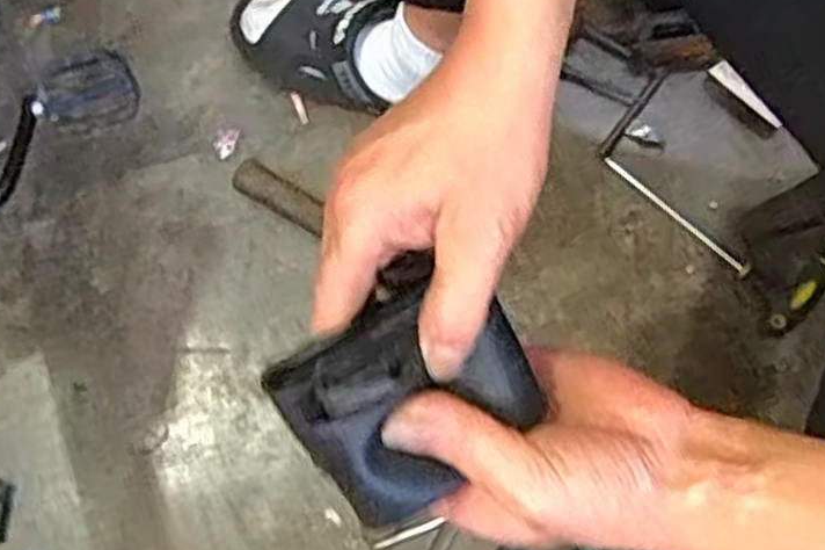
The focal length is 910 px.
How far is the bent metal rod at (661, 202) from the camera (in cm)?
81.1
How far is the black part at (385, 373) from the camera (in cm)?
36.2
